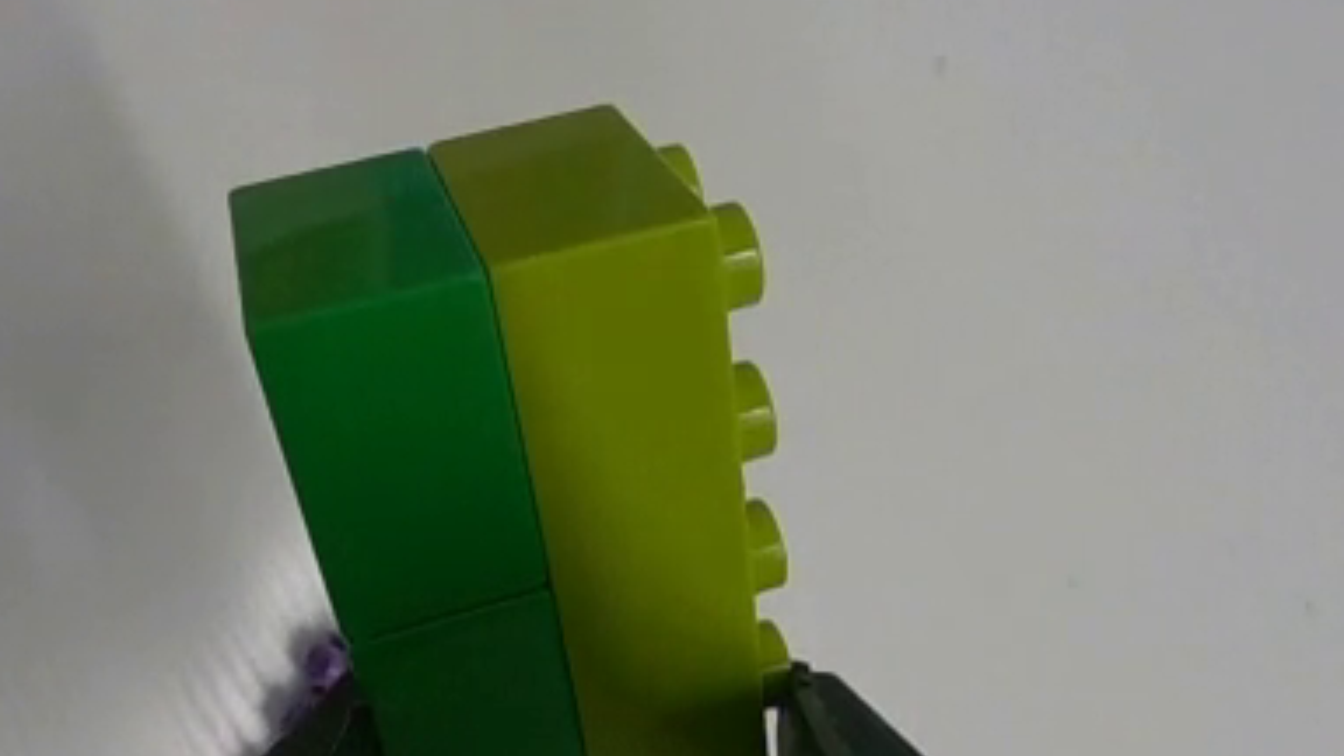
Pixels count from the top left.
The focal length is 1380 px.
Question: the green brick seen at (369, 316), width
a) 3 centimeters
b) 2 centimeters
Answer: b) 2 centimeters

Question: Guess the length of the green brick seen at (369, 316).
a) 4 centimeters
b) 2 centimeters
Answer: a) 4 centimeters

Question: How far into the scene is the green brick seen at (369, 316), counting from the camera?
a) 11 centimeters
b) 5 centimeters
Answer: a) 11 centimeters

